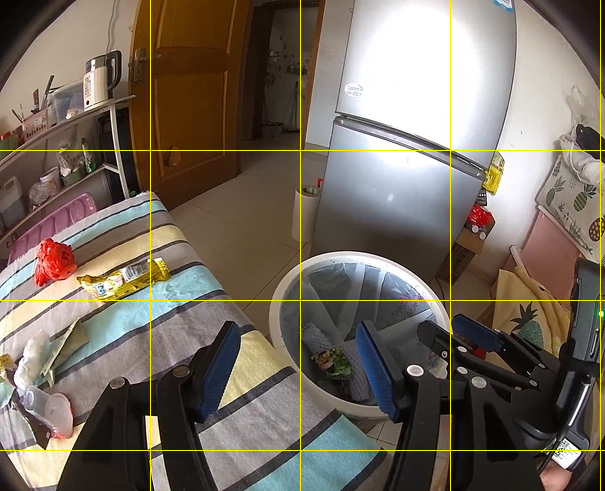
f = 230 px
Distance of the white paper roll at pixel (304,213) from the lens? 99.7 cm
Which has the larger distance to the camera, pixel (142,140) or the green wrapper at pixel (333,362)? pixel (142,140)
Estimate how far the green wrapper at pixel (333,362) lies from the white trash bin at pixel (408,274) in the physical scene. 18.9 cm
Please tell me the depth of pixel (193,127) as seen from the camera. 106.0 cm
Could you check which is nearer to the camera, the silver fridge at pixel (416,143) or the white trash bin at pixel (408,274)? the white trash bin
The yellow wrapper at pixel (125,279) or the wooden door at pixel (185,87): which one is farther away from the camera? the wooden door
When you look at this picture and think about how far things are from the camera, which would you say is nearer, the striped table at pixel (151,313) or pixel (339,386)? the striped table at pixel (151,313)
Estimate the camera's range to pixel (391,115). 49.6 cm
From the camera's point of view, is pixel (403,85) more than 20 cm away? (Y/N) Y
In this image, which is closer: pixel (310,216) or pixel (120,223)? pixel (120,223)
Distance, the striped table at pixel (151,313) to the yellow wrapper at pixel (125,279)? 4.4 cm
